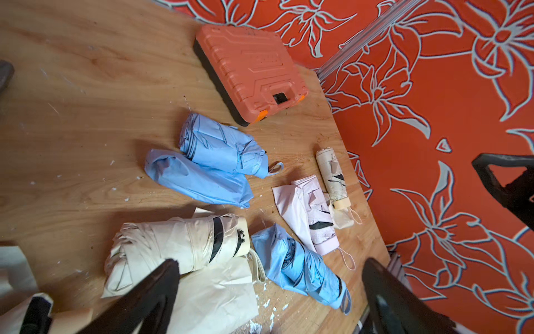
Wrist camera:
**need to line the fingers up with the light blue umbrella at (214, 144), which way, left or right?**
Left, that's it.

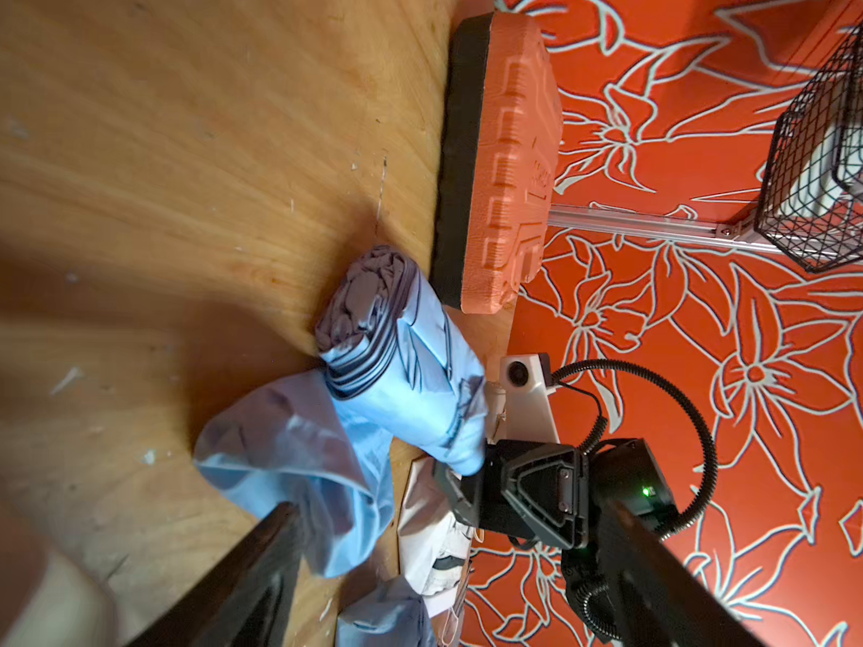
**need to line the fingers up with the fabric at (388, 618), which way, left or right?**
Left, that's it.

